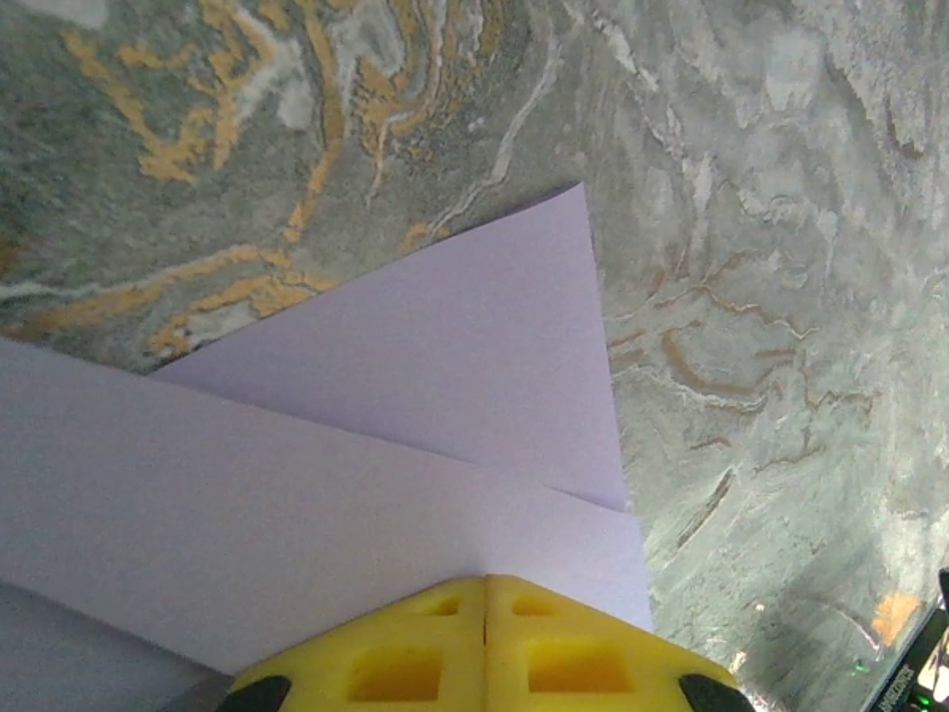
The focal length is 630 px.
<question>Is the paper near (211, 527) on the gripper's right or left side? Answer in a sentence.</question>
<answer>The side of the gripper that the paper near (211, 527) is on is the left.</answer>
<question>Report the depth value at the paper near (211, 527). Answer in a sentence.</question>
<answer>Along the camera's viewing axis, the paper near (211, 527) is 6.3 cm out.</answer>
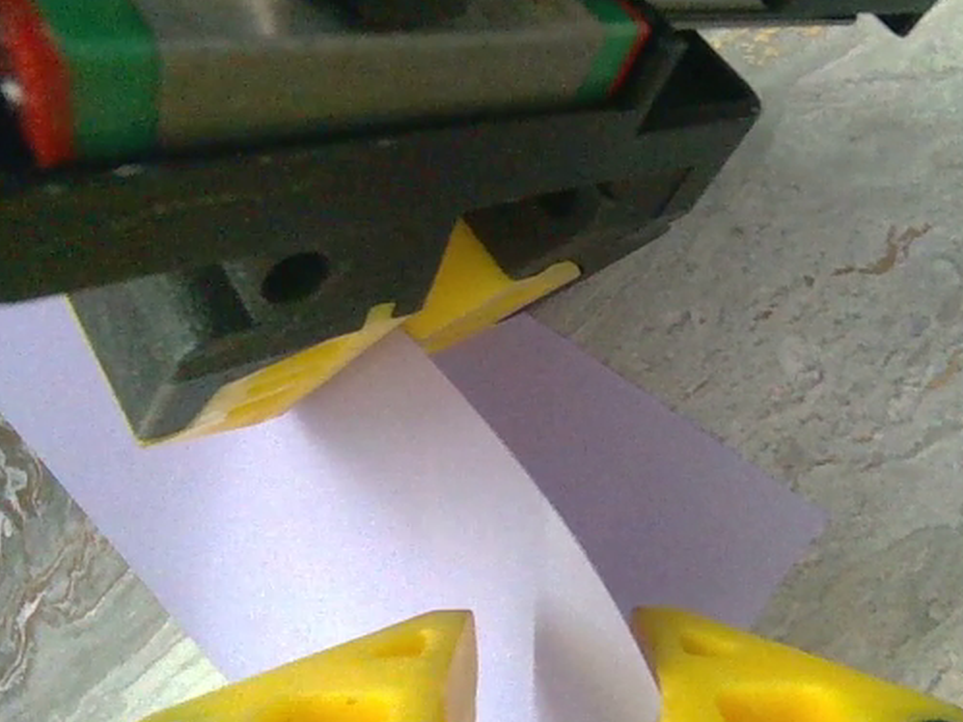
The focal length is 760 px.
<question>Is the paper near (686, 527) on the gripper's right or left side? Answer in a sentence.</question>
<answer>The side of the gripper that the paper near (686, 527) is on is the right.</answer>
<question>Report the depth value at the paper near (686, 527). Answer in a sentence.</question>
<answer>Along the camera's viewing axis, the paper near (686, 527) is 13.1 cm out.</answer>
